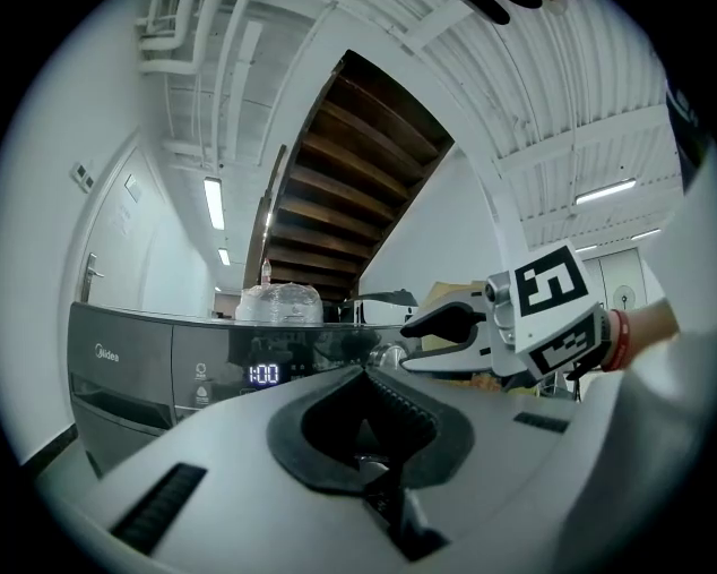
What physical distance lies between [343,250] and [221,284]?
4.28 m

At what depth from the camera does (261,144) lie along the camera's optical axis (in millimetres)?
1144

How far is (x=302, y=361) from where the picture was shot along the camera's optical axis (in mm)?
187

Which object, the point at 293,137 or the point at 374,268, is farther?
the point at 374,268

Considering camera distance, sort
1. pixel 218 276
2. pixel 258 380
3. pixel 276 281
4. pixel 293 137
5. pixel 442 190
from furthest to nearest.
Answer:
1. pixel 218 276
2. pixel 276 281
3. pixel 442 190
4. pixel 293 137
5. pixel 258 380

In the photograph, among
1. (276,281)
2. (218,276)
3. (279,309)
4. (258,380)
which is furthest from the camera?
(218,276)

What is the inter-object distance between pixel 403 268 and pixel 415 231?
41.6cm

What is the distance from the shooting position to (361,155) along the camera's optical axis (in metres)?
1.27

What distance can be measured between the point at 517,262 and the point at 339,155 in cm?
206.0

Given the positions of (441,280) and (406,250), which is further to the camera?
(406,250)

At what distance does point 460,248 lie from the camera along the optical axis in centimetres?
130.1

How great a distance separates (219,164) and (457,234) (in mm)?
2609

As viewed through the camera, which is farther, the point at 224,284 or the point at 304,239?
the point at 224,284

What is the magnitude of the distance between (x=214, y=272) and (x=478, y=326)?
5.19 meters

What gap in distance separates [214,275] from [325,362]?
5083mm

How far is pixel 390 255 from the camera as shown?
1.95m

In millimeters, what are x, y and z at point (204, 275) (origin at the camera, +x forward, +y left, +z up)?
(3146, 3540, 248)

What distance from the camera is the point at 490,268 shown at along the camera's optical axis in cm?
110.7

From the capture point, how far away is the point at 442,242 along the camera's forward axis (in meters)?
1.44

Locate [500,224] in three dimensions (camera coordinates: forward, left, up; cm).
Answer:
(161.8, -169.5, 74.2)

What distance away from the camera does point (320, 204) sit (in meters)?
1.50

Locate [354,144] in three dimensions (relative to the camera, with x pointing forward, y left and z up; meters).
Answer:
(1.154, 0.036, 1.168)

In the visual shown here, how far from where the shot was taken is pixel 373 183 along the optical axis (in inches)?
57.65
